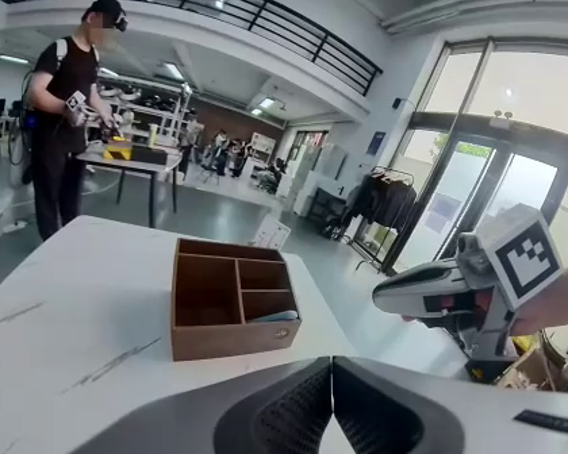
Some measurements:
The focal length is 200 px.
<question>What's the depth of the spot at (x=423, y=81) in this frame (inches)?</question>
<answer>110.4in</answer>
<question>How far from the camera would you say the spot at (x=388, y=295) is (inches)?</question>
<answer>7.5in</answer>
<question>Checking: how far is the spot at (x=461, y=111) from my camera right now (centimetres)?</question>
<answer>214.0cm</answer>
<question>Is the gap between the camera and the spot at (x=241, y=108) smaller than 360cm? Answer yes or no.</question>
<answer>no</answer>
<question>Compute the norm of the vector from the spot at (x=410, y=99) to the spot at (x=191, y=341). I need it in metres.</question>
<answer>4.241m</answer>
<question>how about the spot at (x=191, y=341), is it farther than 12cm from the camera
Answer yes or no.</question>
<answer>yes</answer>
